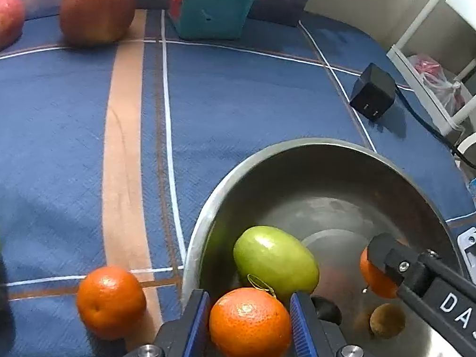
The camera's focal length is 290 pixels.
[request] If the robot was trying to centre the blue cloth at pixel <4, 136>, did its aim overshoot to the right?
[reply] yes
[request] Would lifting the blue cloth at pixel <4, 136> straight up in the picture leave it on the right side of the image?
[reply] no
